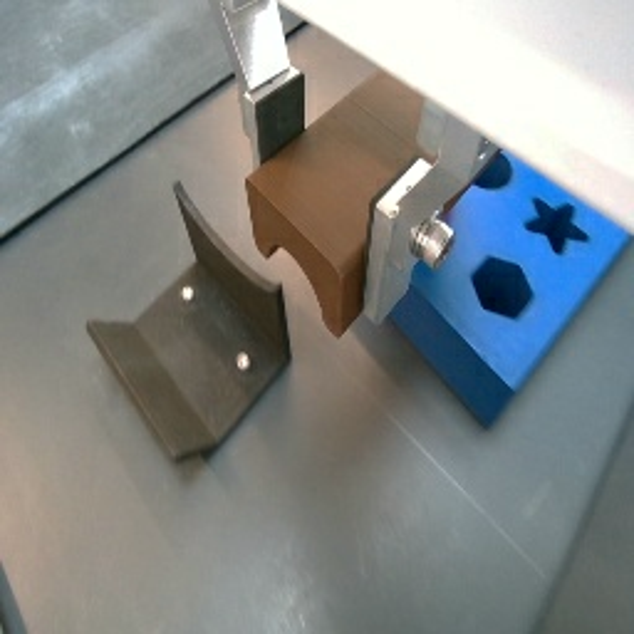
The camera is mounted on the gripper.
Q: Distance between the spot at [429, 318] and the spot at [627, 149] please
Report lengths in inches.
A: I get 9.1 in.
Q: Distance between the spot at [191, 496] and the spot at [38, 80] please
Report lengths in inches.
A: I get 14.5 in.
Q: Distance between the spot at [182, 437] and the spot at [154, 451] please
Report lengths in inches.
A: I get 1.6 in.
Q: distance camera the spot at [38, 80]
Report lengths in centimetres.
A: The spot at [38, 80] sits about 40.0 cm away.
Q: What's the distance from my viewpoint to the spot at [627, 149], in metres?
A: About 0.057 m.
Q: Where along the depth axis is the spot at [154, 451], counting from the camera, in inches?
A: I'd estimate 11.4 in.
